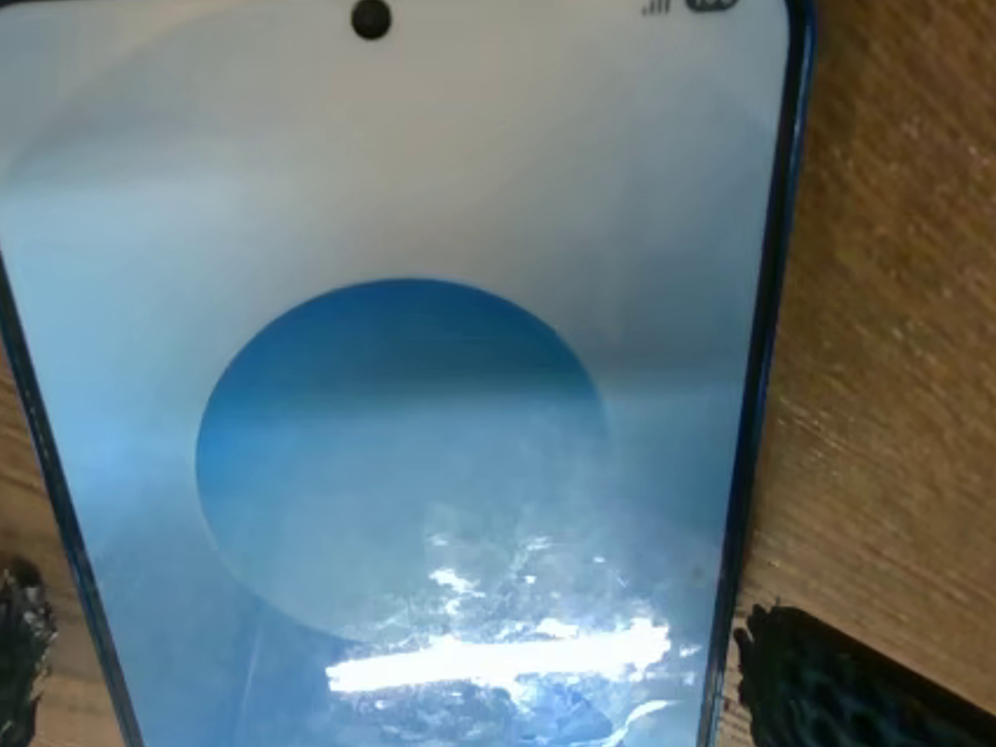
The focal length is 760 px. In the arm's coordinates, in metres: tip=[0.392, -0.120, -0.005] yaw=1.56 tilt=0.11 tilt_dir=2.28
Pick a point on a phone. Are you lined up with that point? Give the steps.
Phone: at (376, 188)
Spot straight below the gripper: (398, 642)
Gap right in the picture ~ -0.003 m
Gap up in the picture ~ 0.056 m
Picture right, in the arm's axes = (cos(yaw), sin(yaw)) = (cos(1.56), sin(1.56)) = (0.011, 1.000)
Picture up, in the arm's axes = (-sin(yaw), cos(yaw)) = (-1.000, 0.011)
Move = gap right * picture right + gap up * picture up = -0.003 * (0.011, 1.000) + 0.056 * (-1.000, 0.011) = (-0.056, -0.002) m
New position = tip + move = (0.392, -0.120) + (-0.056, -0.002) = (0.336, -0.122) m
Length of the move = sqrt((-0.056)**2 + (-0.002)**2) = 0.056 m
Lined up (within 0.02 m)? 0.056 >= 0.02, so no
